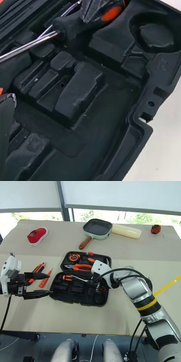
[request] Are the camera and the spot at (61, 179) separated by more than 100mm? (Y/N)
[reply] Y.
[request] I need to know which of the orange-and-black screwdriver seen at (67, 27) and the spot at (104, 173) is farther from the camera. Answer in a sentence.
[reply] Comparing how far the orange-and-black screwdriver seen at (67, 27) and the spot at (104, 173) are from the camera, the farther is the orange-and-black screwdriver seen at (67, 27).
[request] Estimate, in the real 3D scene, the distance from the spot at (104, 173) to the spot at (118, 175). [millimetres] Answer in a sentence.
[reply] Measured in 3D, the distance from the spot at (104, 173) to the spot at (118, 175) is 10mm.
